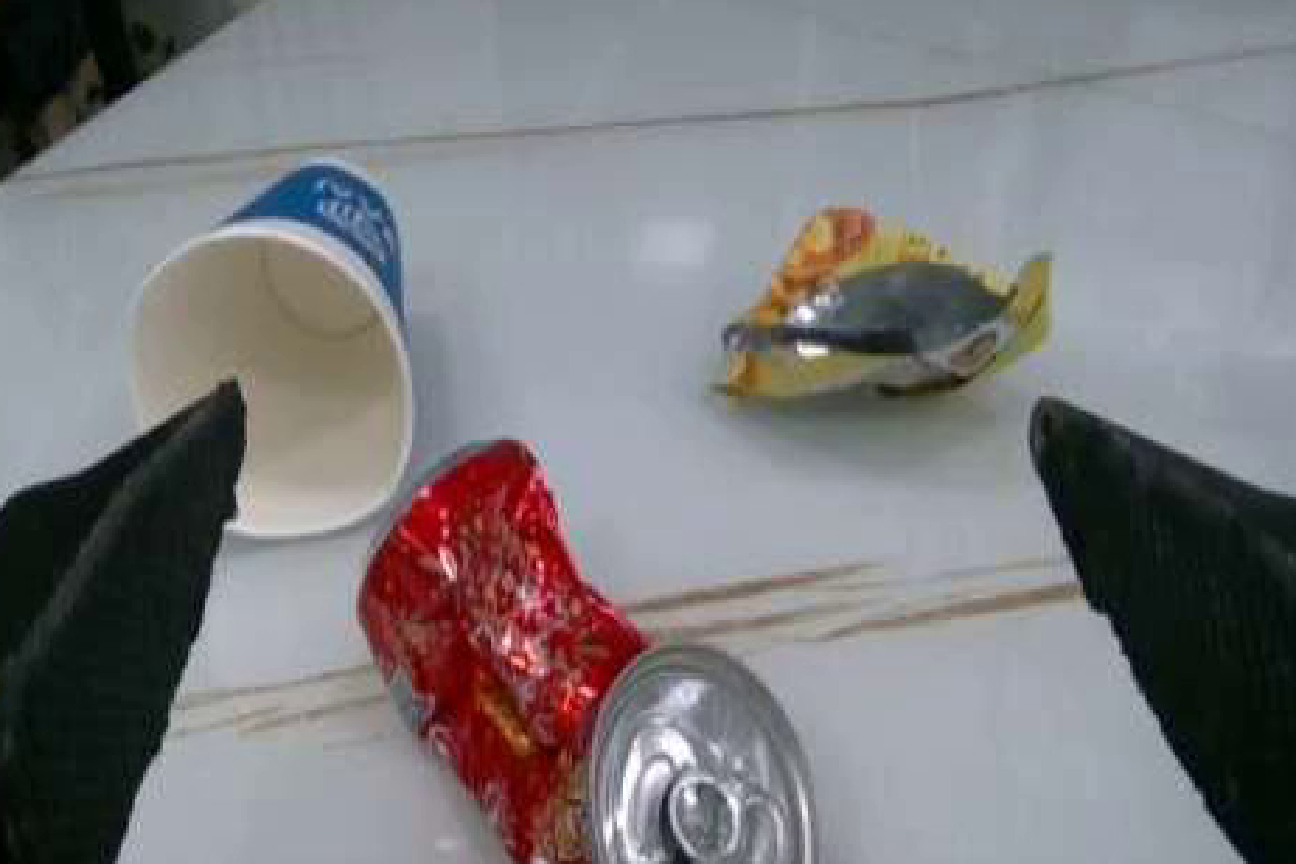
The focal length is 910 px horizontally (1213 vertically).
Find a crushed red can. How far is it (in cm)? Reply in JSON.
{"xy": [638, 772], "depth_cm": 18.1}
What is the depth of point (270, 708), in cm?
26.0
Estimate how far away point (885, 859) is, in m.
0.204
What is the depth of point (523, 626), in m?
0.229
